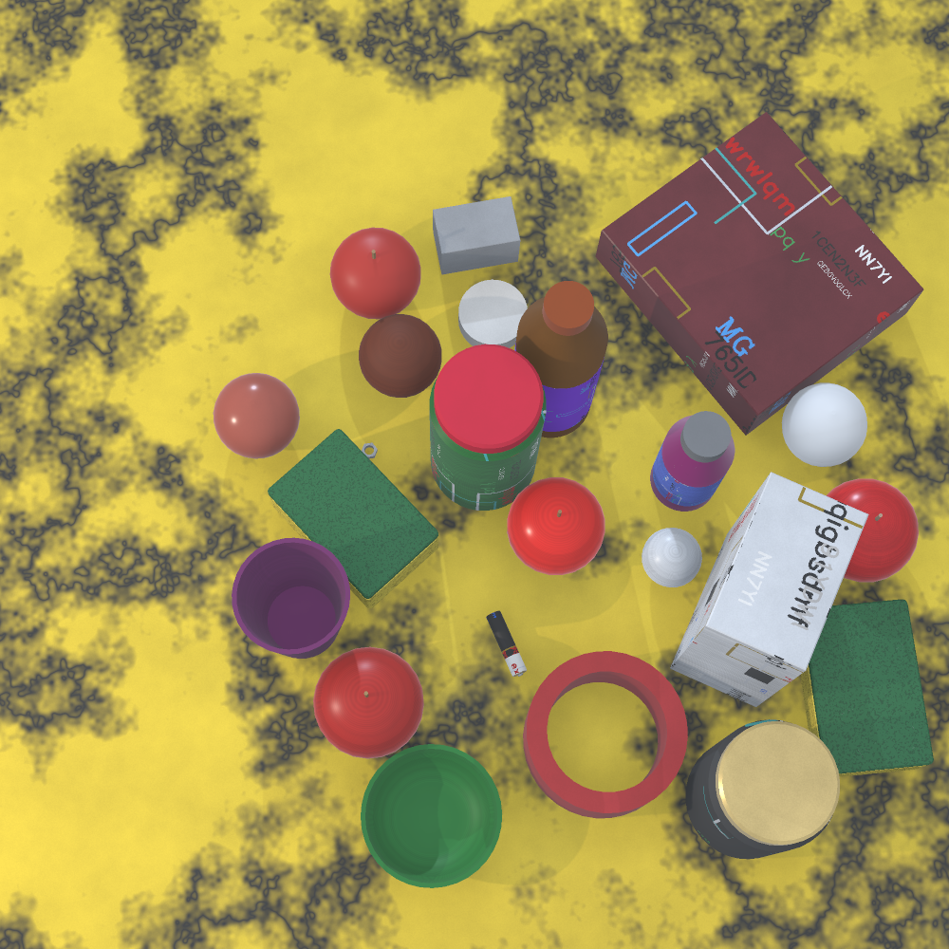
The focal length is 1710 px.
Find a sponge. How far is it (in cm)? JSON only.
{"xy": [867, 690], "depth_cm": 110.4}
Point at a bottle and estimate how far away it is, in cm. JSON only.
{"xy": [565, 352], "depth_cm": 103.8}
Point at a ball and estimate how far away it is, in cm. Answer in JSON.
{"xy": [824, 424], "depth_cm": 112.9}
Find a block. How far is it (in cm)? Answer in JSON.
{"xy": [475, 235], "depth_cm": 117.7}
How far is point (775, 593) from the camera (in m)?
0.989
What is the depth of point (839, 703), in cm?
110.1
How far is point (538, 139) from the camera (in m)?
1.239
